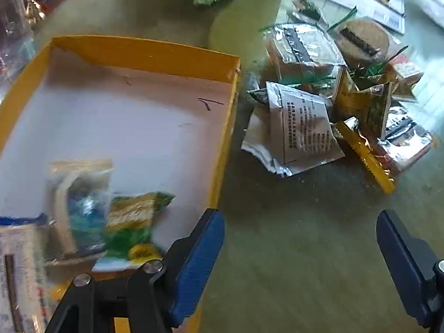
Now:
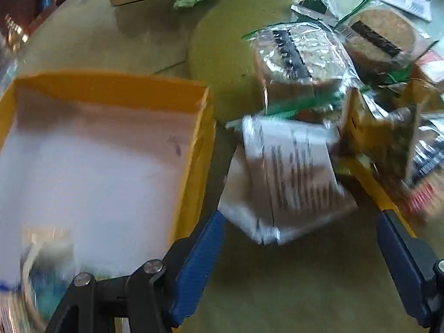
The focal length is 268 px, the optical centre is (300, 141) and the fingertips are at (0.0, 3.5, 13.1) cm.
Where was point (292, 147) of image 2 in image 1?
[301, 103]
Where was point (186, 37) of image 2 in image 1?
[202, 30]
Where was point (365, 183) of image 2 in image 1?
[350, 140]
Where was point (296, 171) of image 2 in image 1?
[304, 120]
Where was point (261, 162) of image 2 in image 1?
[280, 111]
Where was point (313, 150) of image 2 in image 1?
[316, 107]
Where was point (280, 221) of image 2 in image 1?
[289, 161]
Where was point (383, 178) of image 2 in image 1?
[364, 135]
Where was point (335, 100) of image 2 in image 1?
[329, 80]
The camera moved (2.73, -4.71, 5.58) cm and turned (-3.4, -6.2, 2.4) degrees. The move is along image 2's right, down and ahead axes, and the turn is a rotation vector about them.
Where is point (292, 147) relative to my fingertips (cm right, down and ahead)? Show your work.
Same point in image 1: (301, 103)
Lens distortion: small
Corrected for the turn = (301, 103) rotated by (3.4, 6.2, -2.4) degrees = (328, 86)
Parallax in y = 86 - 147 = -61 px
Pixels from centre = 86 - 141 = -55 px
Depth = (focal length × move down - pixels from centre × move ahead) / parallax = (268 × (-4.71) - (-55) × 5.58) / (-61) = (-1262.28 - (-306.9)) / (-61) = -955.38 / (-61) = 15.7 cm
Right of the camera = (x - centre x) × depth / focal length = (292 - 300) × 15.7 / 268 = -0.5 cm
Down from the camera = (y - centre y) × depth / focal length = (147 - 141) × 15.7 / 268 = 0.4 cm
Offset = (right, down, depth) - fingertips = (-0.5, 0.4, 15.7) - (0.0, 3.5, 13.1) = (-0.5, -3.1, 2.6) cm
Between the fingers? no
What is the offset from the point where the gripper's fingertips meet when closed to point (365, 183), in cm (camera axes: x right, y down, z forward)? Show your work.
Same point in image 1: (350, 140)
Lens distortion: small
Corrected for the turn = (350, 140) rotated by (3.4, 6.2, -2.4) degrees = (380, 121)
Parallax in y = 121 - 183 = -62 px
Pixels from centre = 121 - 141 = -20 px
Depth = (focal length × move down - pixels from centre × move ahead) / parallax = (268 × (-4.71) - (-20) × 5.58) / (-62) = (-1262.28 - (-111.6)) / (-62) = -1150.68 / (-62) = 18.6 cm
Right of the camera = (x - centre x) × depth / focal length = (365 - 300) × 18.6 / 268 = 4.5 cm
Down from the camera = (y - centre y) × depth / focal length = (183 - 141) × 18.6 / 268 = 2.9 cm
Offset = (right, down, depth) - fingertips = (4.5, 2.9, 18.6) - (0.0, 3.5, 13.1) = (4.5, -0.6, 5.5) cm
Between the fingers? no
